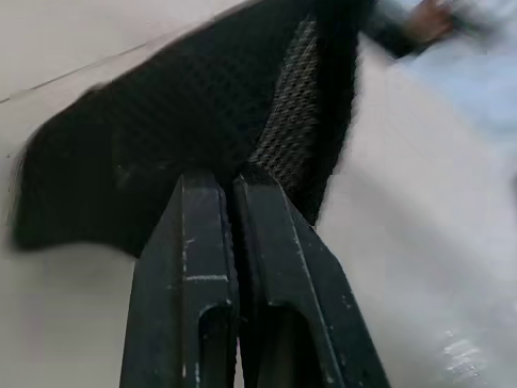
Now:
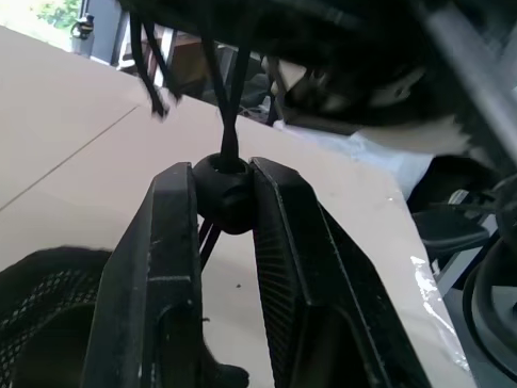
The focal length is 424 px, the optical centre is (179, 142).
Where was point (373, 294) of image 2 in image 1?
on the gripper
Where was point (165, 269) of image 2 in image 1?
on the gripper
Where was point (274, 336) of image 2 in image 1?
on the gripper
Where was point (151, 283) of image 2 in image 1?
on the gripper
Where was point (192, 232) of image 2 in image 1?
on the gripper
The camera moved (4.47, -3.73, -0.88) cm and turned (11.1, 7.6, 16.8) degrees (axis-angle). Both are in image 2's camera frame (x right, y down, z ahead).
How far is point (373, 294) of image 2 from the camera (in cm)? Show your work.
Match in image 1: it moves with the camera, so can't triangulate
Estimated depth ≈ 6.2 cm
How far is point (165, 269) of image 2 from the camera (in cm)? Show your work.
Match in image 1: it moves with the camera, so can't triangulate
Estimated depth ≈ 6.3 cm
